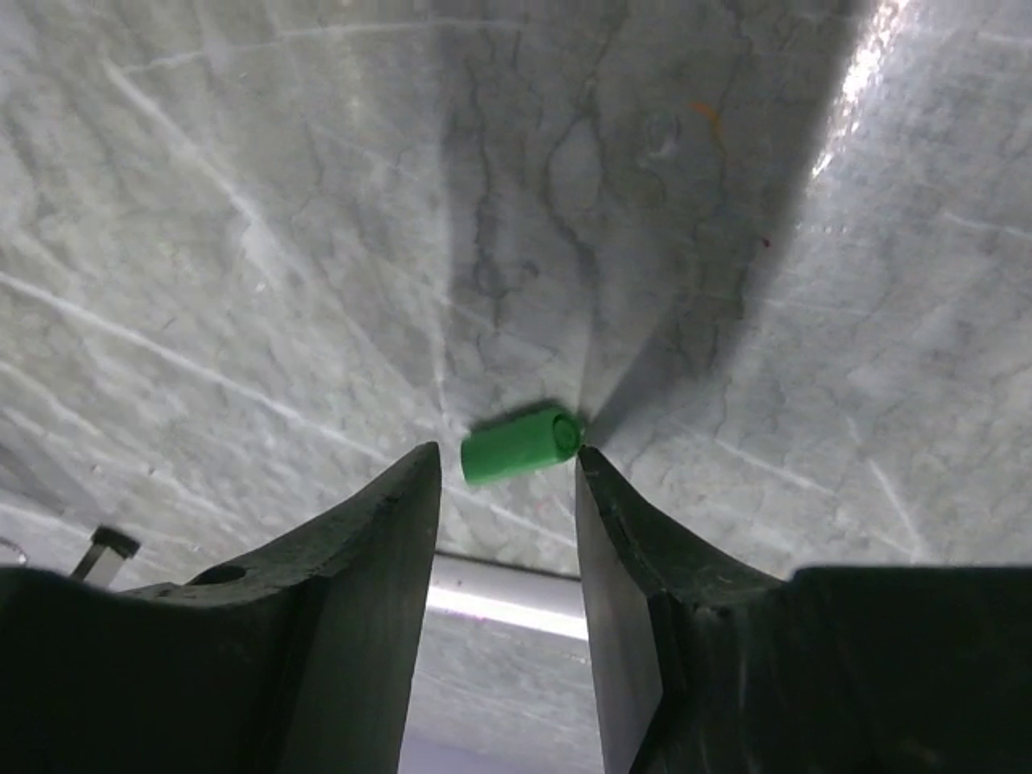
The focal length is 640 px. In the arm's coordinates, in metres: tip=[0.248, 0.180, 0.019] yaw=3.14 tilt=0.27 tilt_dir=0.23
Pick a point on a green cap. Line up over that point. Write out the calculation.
Green cap: pixel (532, 442)
Going straight down, the gripper lands at: (505, 462)
Error right in the picture ~ 0.006 m
Error up in the picture ~ 0.009 m
Picture right, in the arm's axes = (cos(yaw), sin(yaw)) = (cos(3.14), sin(3.14)) = (-1.000, 0.002)
Picture up, in the arm's axes = (-sin(yaw), cos(yaw)) = (-0.002, -1.000)
Move = error right * picture right + error up * picture up = 0.006 * (-1.000, 0.002) + 0.009 * (-0.002, -1.000) = (-0.006, -0.009) m
New position = tip + move = (0.248, 0.180) + (-0.006, -0.009) = (0.242, 0.171) m
Distance to move = sqrt((-0.006)**2 + (-0.009)**2) = 0.011 m
Lined up to begin with (within 0.02 m)? 0.011 < 0.02, so yes
